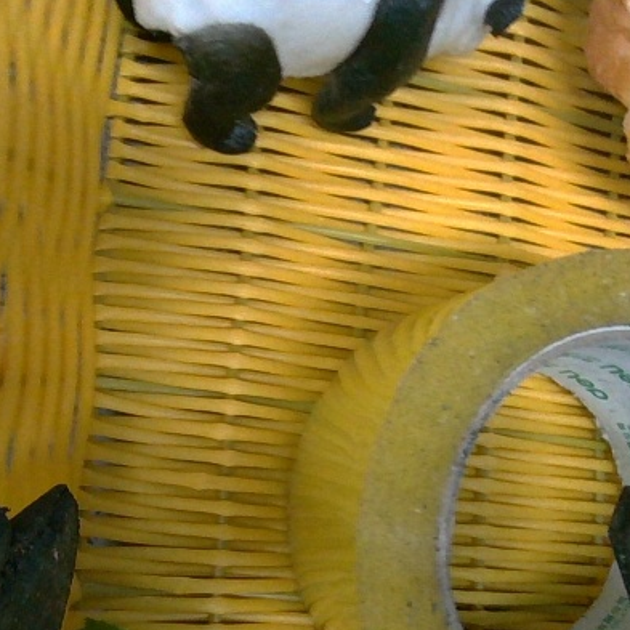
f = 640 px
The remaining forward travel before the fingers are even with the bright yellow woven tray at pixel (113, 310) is 5.9 cm.
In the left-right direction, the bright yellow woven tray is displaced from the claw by 4.9 cm to the left.
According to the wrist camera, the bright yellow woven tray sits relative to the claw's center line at 0.9 cm up.
